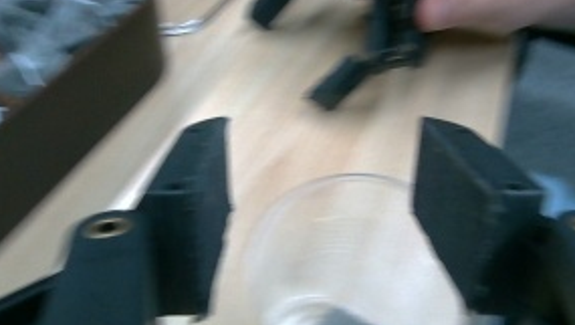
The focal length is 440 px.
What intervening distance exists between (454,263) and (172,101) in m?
0.235

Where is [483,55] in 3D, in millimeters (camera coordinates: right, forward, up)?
(156, 347, 85)

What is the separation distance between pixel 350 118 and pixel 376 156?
3.5 cm

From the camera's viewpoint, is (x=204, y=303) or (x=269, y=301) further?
(x=269, y=301)

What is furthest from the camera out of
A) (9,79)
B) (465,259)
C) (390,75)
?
(390,75)

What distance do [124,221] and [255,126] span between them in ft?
0.685

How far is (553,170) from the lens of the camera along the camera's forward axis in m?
1.076

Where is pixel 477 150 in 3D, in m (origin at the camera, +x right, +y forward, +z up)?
(0.040, 0.092, 0.003)

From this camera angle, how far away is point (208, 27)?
34.1cm

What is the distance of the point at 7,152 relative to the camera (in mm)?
201

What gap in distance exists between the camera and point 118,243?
0.230 ft

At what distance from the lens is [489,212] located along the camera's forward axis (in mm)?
77

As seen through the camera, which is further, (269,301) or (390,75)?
(390,75)

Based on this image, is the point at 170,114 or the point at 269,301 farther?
the point at 170,114

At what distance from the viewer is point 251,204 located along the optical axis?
0.245 m

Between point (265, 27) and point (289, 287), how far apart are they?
20.7 cm

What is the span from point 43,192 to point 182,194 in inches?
7.47

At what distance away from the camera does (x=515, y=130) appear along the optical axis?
3.777ft

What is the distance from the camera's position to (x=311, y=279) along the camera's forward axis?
21.9cm

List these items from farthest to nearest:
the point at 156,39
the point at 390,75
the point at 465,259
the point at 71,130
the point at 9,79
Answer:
the point at 390,75 → the point at 156,39 → the point at 71,130 → the point at 9,79 → the point at 465,259

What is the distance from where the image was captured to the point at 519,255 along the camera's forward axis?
0.261ft

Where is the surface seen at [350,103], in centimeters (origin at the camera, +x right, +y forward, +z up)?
(4.3, 30.1, 4.0)

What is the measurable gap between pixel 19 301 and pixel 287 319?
15.3 centimetres
